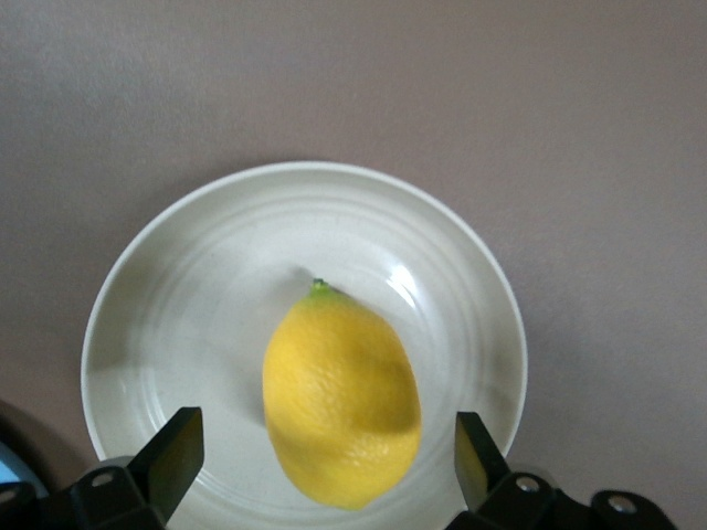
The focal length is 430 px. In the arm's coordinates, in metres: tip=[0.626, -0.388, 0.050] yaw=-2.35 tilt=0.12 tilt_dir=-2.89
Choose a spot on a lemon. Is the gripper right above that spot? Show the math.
Lemon: pixel (340, 403)
Going straight down, the gripper lands at: (330, 431)
Gap right in the image ≈ 0.004 m
Gap up in the image ≈ 0.016 m
Image right, in the arm's axes = (cos(yaw), sin(yaw)) = (cos(-2.35), sin(-2.35)) = (-0.703, -0.711)
Image up, in the arm's axes = (-sin(yaw), cos(yaw)) = (0.711, -0.703)
Move = gap right * image right + gap up * image up = 0.004 * (-0.703, -0.711) + 0.016 * (0.711, -0.703) = (0.009, -0.014) m
New position = tip + move = (0.626, -0.388) + (0.009, -0.014) = (0.635, -0.402) m
Distance to move = sqrt(0.009^2 + (-0.014)^2) = 0.017 m
Lined up (within 0.02 m)? 0.017 < 0.02, so yes
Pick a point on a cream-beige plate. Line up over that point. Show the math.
Cream-beige plate: pixel (199, 298)
Going straight down, the gripper lands at: (330, 431)
Gap right in the image ≈ -0.056 m
Gap up in the image ≈ 0.044 m
Image right, in the arm's axes = (cos(yaw), sin(yaw)) = (cos(-2.35), sin(-2.35)) = (-0.703, -0.711)
Image up, in the arm's axes = (-sin(yaw), cos(yaw)) = (0.711, -0.703)
Move = gap right * image right + gap up * image up = -0.056 * (-0.703, -0.711) + 0.044 * (0.711, -0.703) = (0.071, 0.009) m
New position = tip + move = (0.626, -0.388) + (0.071, 0.009) = (0.697, -0.379) m
Distance to move = sqrt(0.071^2 + 0.009^2) = 0.072 m
Lined up already (within 0.02 m)? 0.072 >= 0.02, so no
